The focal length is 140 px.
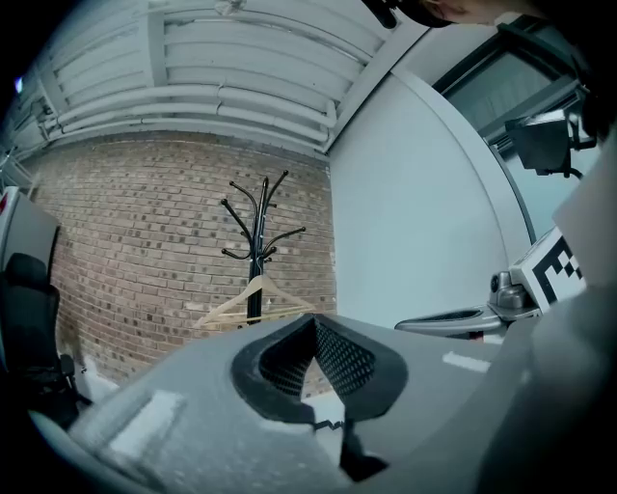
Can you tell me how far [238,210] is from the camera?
0.95 m

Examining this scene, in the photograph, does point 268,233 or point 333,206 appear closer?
point 268,233

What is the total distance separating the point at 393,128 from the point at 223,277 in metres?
1.41

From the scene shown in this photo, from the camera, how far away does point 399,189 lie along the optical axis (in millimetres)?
680

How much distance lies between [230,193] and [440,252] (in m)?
1.27

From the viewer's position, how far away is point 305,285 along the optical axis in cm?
101.2

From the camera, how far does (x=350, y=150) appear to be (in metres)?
1.12

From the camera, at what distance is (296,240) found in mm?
1073

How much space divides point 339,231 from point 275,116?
3.596 feet

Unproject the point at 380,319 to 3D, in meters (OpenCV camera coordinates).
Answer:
(0.382, 0.409, 0.700)

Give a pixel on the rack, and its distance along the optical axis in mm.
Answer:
(255, 223), 575 mm

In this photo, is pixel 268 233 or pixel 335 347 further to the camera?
pixel 268 233

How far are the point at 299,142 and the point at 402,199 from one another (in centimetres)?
103.4

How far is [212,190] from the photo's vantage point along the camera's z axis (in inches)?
35.48

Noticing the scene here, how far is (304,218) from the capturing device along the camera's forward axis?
3.777 ft

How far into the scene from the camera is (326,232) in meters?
1.20

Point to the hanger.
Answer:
(254, 299)

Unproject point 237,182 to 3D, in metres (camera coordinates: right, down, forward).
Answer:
(-0.553, -0.474, 0.994)
